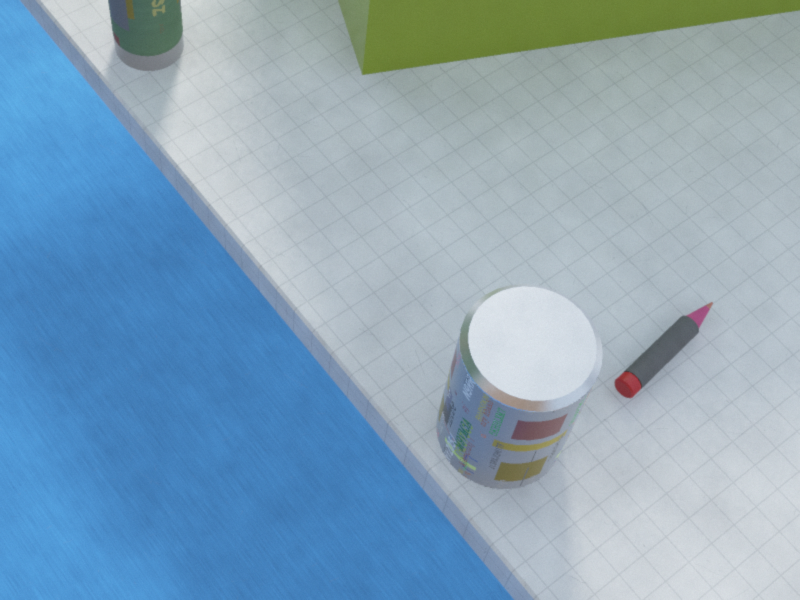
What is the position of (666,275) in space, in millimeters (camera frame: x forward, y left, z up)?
(816, -169, 16)

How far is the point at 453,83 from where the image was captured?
0.88 meters

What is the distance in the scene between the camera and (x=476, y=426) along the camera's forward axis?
67.5 cm

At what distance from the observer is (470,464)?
71.2cm

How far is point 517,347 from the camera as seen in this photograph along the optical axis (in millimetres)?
652

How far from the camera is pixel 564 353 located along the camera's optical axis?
2.143 ft

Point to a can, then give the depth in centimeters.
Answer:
(516, 385), 64.1 centimeters

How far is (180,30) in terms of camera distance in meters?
0.85

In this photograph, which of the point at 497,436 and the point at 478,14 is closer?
the point at 497,436

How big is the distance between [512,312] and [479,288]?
136 mm

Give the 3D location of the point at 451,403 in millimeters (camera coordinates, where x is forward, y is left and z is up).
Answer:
(690, -28, -55)

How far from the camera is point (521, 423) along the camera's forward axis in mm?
652

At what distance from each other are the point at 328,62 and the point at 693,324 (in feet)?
1.00

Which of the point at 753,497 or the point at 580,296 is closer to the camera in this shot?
the point at 753,497

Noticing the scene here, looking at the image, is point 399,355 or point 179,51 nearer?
point 399,355

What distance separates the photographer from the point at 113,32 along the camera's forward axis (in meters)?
0.85

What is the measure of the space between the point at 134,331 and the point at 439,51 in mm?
697

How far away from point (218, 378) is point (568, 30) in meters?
0.69
